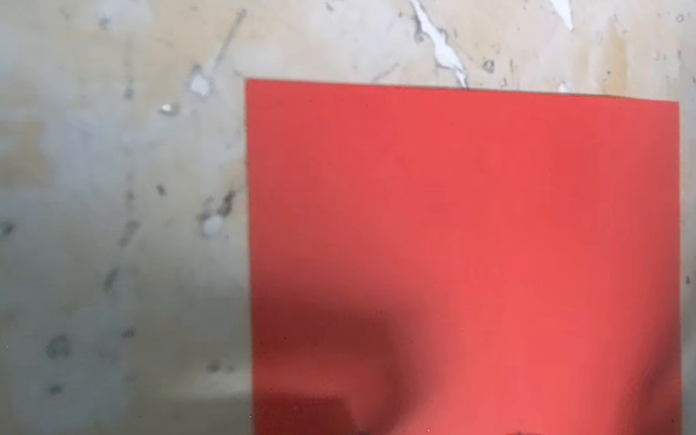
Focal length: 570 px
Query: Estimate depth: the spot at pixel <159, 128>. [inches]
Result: 3.3 inches
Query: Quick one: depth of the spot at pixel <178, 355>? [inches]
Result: 3.5 inches
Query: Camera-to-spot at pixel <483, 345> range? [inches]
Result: 4.7 inches
